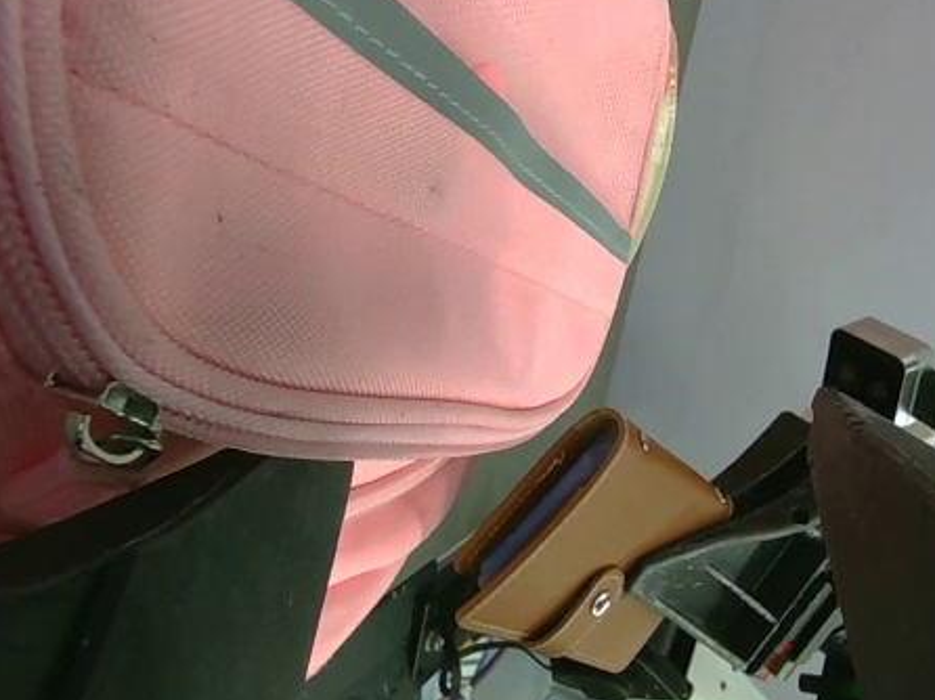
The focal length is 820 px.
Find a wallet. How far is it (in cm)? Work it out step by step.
Location: (606, 499)
Edge pixels: (519, 641), (666, 450)
Size in pixels = √((666 - 519)² + (641 - 450)²) = 241 px
Actual size ≈ 8.0 cm
Depth = focal length · actual size / size in pixels = 820 · 8.0 / 241 = 27.2 cm
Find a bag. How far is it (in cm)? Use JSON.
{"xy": [284, 97], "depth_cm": 11.6}
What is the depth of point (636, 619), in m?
0.31
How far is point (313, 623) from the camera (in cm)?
12.6
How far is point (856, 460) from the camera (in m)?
0.12
